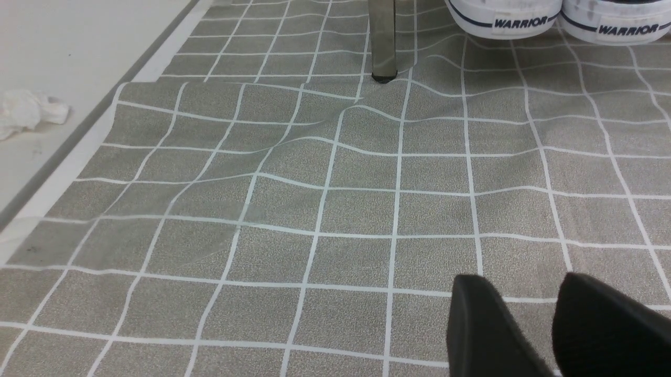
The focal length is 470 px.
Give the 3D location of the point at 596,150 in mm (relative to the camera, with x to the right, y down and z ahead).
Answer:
(187, -32, 345)

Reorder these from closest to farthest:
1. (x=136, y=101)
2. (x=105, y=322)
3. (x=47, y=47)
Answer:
(x=105, y=322), (x=136, y=101), (x=47, y=47)

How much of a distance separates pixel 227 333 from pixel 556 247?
0.649 ft

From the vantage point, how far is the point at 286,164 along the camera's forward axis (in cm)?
35.0

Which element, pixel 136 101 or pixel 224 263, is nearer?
pixel 224 263

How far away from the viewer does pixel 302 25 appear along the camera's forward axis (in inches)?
20.98

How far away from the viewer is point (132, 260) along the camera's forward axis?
29.6 cm

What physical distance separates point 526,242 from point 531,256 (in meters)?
0.010

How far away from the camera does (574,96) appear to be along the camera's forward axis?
0.394 metres

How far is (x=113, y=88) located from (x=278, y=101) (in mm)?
168

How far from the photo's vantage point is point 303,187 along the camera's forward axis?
331 millimetres

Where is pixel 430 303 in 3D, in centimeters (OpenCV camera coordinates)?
(5.1, 6.0, 26.1)

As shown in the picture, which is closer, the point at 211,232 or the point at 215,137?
the point at 211,232

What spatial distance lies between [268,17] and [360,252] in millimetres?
375

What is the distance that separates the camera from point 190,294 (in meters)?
0.275

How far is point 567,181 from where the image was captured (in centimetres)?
32.4

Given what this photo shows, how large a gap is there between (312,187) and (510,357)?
256 millimetres

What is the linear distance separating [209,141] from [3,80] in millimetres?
266

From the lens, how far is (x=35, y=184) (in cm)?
36.5

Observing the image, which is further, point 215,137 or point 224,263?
point 215,137

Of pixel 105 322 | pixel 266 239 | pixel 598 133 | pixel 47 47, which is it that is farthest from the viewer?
pixel 47 47

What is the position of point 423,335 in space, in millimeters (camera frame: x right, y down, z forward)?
(44, 73, 247)

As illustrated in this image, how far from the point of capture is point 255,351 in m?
0.246
